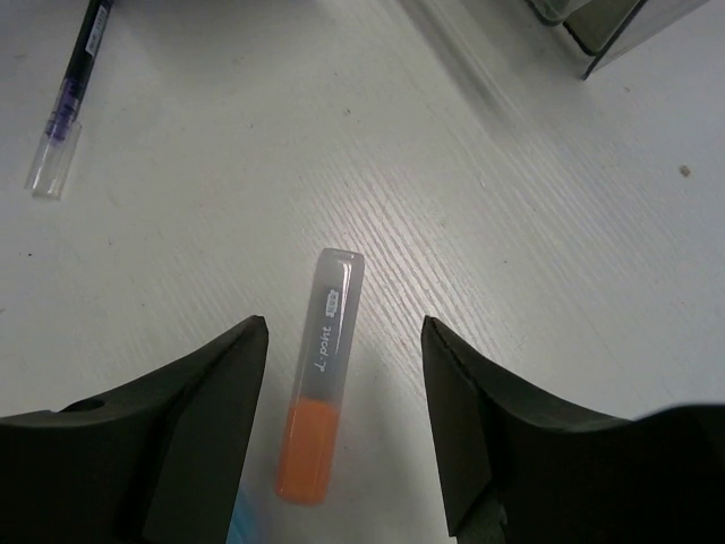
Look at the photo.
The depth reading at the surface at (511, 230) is 232 mm.
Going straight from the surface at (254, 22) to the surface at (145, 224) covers 132 mm.
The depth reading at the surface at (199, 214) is 232 mm.
